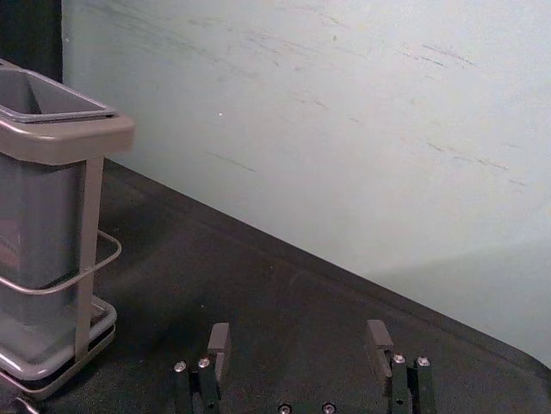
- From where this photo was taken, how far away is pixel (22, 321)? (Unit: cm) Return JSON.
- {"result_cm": 18.1}
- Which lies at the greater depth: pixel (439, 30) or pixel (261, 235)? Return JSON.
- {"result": "pixel (439, 30)"}
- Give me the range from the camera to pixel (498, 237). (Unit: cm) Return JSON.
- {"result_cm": 62.6}
